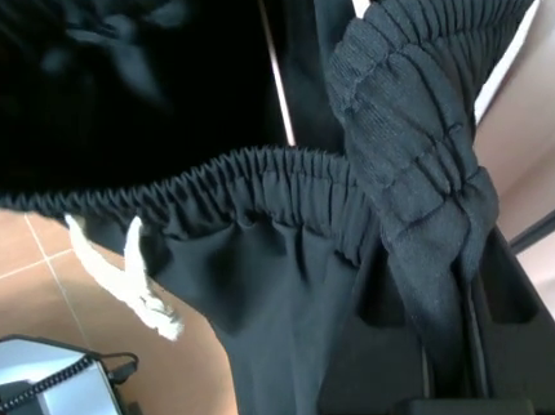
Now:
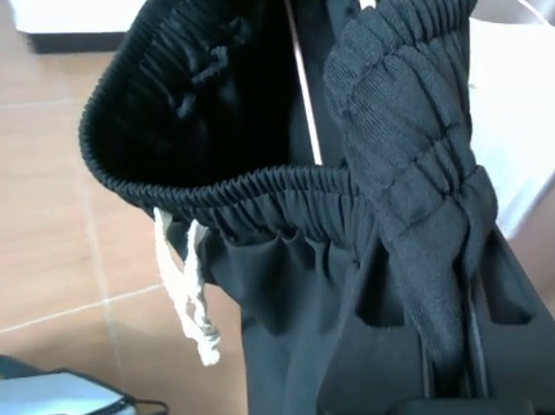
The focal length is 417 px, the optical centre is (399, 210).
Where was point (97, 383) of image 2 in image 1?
[55, 345]
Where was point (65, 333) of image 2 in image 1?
[7, 297]
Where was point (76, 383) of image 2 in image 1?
[32, 347]
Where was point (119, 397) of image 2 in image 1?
[82, 355]
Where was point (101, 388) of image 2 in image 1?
[60, 349]
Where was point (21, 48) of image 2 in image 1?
out of view
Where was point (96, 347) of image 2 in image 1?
[46, 307]
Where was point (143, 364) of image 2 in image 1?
[103, 316]
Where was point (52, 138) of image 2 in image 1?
out of view
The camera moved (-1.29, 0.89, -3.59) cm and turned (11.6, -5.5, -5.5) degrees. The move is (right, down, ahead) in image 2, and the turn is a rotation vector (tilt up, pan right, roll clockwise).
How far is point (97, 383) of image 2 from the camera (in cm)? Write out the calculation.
Match in image 1: (55, 345)
Lens distortion: too large to triangulate
Depth by eye: about 81.0 cm
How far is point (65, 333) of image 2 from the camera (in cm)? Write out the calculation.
Match in image 1: (7, 297)
Lens distortion: too large to triangulate
Depth by eye: about 104.8 cm
